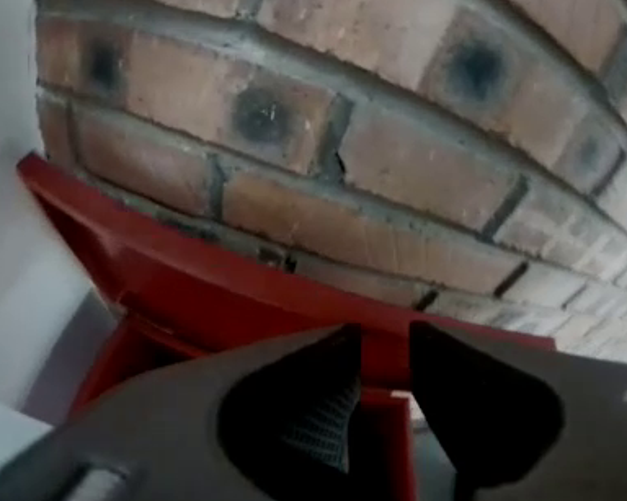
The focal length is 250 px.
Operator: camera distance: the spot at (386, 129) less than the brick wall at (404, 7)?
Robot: No.
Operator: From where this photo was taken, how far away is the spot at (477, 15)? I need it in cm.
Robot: 6.1 cm.
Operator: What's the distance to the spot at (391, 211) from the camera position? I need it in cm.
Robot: 14.9 cm.
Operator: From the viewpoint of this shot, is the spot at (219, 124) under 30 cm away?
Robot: Yes.
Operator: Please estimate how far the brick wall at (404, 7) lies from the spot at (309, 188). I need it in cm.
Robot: 10.9 cm.
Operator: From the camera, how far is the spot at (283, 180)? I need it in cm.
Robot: 14.8 cm.
